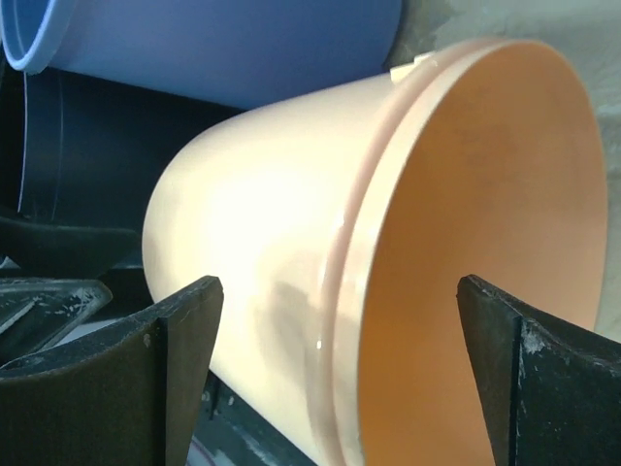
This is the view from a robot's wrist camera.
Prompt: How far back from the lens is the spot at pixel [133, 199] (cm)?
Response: approx. 38.6 centimeters

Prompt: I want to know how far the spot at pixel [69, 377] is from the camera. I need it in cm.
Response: approx. 6.9 centimeters

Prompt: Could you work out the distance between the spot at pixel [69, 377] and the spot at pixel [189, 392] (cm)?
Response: approx. 5.6 centimeters

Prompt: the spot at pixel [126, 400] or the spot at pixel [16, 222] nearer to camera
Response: the spot at pixel [126, 400]

